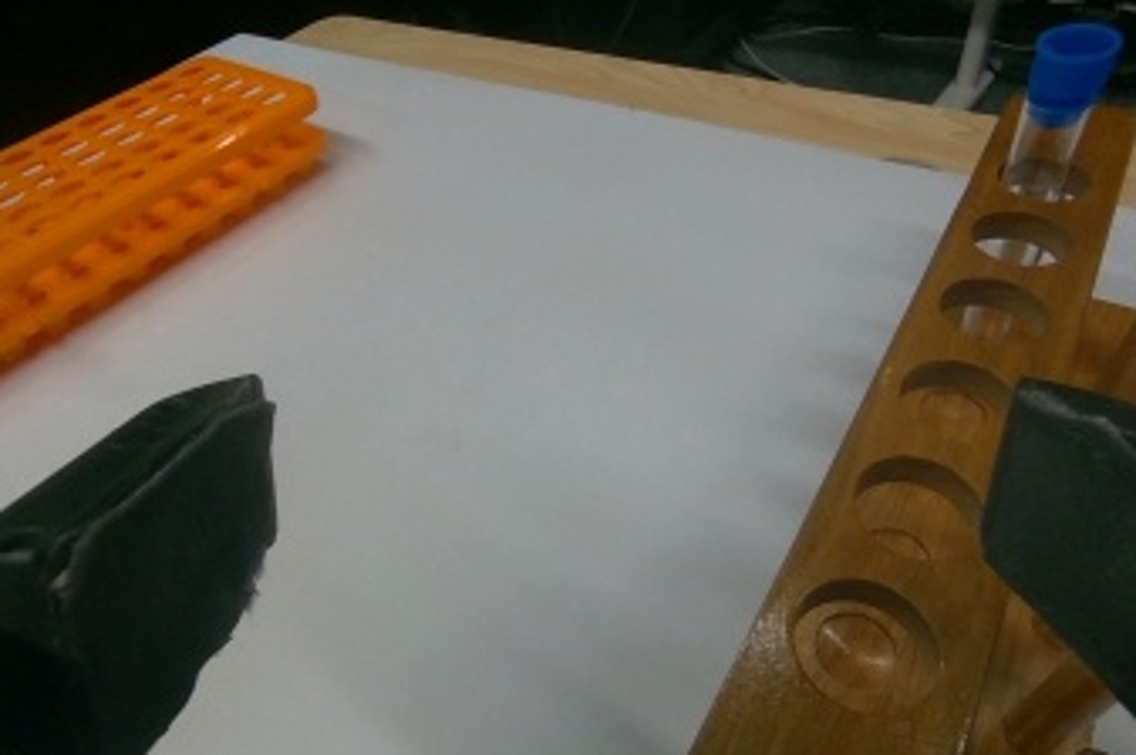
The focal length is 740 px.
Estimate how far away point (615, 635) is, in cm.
21.4
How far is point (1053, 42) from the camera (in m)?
0.170
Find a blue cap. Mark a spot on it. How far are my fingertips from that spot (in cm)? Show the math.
Where the fingertips would meet: pixel (609, 406), depth: about 11.2 cm
Blue cap: pixel (1077, 48), depth: about 16.8 cm
Ahead = object depth - fingertip depth = 16.8 - 11.2 = 5.6 cm
Right of the fingertips: about 11.2 cm
Down from the fingertips: about -7.9 cm
Distance = sqrt(ahead^2 + right^2 + down^2) = sqrt(5.6^2 + 11.2^2 + (-7.9)^2) = 14.8 cm
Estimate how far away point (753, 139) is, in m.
0.391
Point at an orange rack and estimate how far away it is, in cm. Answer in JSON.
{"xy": [8, 251], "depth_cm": 33.5}
